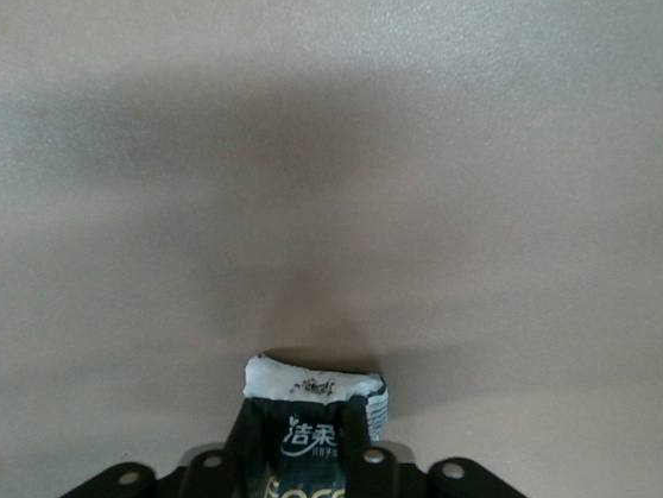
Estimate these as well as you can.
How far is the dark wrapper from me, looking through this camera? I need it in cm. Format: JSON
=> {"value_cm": 14}
